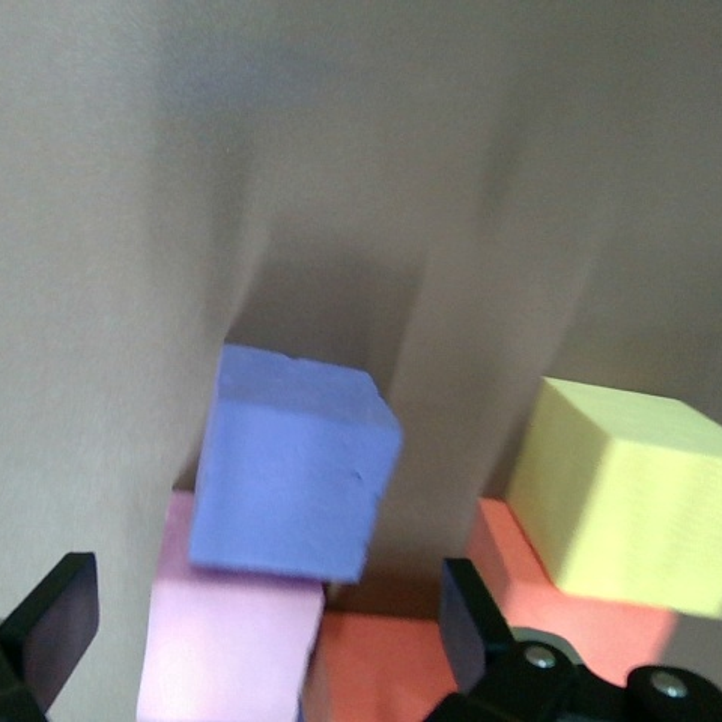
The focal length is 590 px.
Operator: Which direction word would mislead someone about where the yellow block located at (640, 497) is relative to the purple block located at (291, 465), right or left? Format: JSON
Robot: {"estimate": "left"}
Operator: Were the yellow block located at (640, 497) swapped with the purple block located at (291, 465), would the yellow block located at (640, 497) move toward the right side of the frame? Format: JSON
Robot: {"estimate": "no"}
